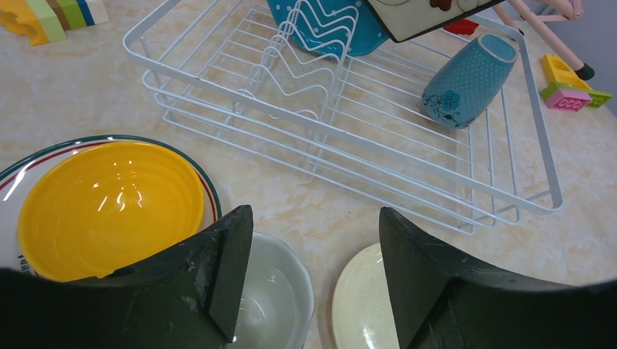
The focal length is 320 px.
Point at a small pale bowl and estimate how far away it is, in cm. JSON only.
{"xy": [279, 268], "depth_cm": 19.8}
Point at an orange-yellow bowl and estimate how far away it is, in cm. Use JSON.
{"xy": [112, 207], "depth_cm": 25.7}
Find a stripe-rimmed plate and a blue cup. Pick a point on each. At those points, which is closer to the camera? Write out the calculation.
Stripe-rimmed plate: at (24, 172), depth ≈ 26.3 cm
Blue cup: at (461, 90), depth ≈ 39.1 cm
Depths: 26.3 < 39.1
Answer: stripe-rimmed plate
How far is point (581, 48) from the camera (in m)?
0.685
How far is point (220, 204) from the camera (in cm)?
29.7
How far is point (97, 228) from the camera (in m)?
0.244
